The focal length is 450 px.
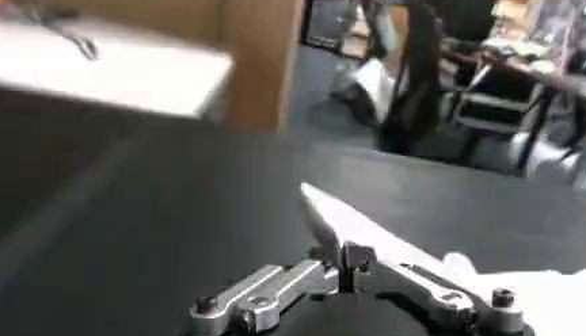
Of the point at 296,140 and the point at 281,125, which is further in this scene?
the point at 281,125

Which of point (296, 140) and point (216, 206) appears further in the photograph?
point (296, 140)

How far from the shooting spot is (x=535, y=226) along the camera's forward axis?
1.571 feet

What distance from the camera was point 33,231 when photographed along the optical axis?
13.32 inches

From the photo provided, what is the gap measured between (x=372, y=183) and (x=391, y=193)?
0.084 ft

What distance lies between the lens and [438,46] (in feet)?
5.020

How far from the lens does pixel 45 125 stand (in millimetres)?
505

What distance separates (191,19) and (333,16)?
196.14 inches

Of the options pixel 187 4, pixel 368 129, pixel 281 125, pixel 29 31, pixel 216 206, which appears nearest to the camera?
pixel 216 206

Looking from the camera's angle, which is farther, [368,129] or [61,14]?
[368,129]

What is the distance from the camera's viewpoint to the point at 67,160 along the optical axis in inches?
17.36

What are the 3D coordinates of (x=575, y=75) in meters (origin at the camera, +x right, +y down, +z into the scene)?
(1.313, -0.430, 1.972)

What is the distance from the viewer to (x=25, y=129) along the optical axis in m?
0.485

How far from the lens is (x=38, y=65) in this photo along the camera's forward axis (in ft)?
2.376

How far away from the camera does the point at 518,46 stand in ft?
7.401

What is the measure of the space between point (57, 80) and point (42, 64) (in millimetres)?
92

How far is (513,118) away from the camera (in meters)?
3.725

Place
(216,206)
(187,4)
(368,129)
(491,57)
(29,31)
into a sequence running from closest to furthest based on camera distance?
(216,206) → (29,31) → (187,4) → (491,57) → (368,129)

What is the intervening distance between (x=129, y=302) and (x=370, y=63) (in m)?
3.471

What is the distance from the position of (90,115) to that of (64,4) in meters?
0.932

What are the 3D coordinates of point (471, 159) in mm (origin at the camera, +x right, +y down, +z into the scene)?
(651, -32, 1592)

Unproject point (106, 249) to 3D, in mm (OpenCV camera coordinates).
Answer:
(-134, 59, 334)

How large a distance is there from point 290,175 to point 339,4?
588.1cm
